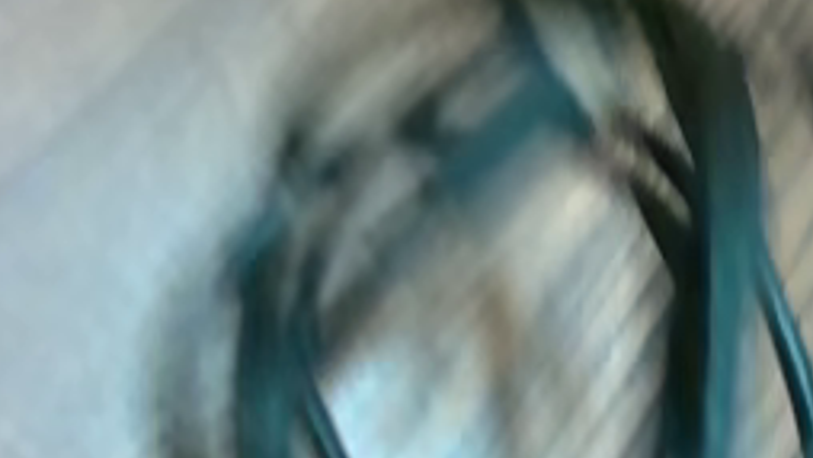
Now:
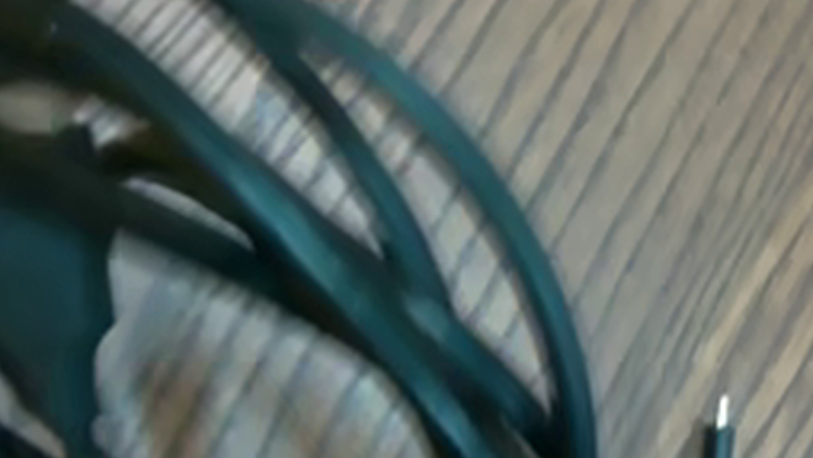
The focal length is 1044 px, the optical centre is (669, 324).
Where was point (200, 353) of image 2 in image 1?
[578, 364]
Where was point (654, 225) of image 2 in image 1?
out of view
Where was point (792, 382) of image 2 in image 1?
out of view
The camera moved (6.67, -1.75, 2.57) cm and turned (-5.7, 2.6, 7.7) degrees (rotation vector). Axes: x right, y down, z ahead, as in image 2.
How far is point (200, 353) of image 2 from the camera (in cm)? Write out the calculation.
In image 1: (578, 364)
Lens distortion: small
Without the rotation = (578, 364) rotated by (5.7, -2.6, -7.7) degrees = (529, 275)
Disparity in x = 529 - 200 = 329 px
Pixels from centre = 529 - 669 = -140 px
Depth = (focal length * move right - pixels from centre * move ahead) / disparity = (1044 * 6.67 - (-140) * 2.57) / 329 = (6963.48 - (-359.8)) / 329 = 7323.28 / 329 = 22.3 cm
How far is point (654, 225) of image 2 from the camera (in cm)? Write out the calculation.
In image 1: out of view, so can't triangulate
Depth ≈ 25.4 cm
